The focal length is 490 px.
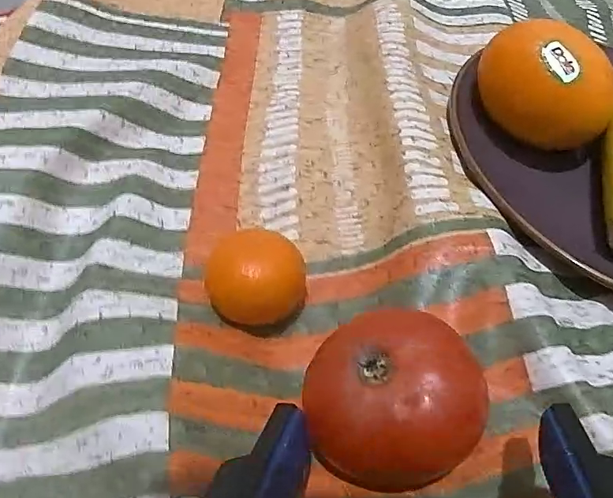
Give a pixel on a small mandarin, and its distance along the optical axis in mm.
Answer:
(256, 277), 158 mm

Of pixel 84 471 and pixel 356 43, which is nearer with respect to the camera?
pixel 84 471

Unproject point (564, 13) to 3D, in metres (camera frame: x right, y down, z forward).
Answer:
(0.187, -0.191, 0.306)

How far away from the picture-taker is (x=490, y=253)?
0.159m

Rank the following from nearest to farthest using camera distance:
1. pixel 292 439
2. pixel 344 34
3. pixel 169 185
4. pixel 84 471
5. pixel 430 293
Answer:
pixel 292 439 → pixel 84 471 → pixel 430 293 → pixel 169 185 → pixel 344 34

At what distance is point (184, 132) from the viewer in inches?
9.27

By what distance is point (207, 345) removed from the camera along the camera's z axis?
156mm

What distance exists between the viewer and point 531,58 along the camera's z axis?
0.179 m

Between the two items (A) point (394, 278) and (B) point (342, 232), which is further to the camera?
(B) point (342, 232)

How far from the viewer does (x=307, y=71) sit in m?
0.266

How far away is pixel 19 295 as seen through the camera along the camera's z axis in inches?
6.66

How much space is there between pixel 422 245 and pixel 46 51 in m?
0.222

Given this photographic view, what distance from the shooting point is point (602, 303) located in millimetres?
162

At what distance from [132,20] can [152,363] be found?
216 millimetres

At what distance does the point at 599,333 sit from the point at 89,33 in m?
0.297

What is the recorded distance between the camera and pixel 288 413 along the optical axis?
11.2 cm

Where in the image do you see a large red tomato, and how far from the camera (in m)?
(396, 399), 0.106 m

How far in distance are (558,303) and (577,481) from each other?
10.1 cm

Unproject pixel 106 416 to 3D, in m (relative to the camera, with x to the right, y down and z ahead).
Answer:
(-0.063, 0.048, 0.133)
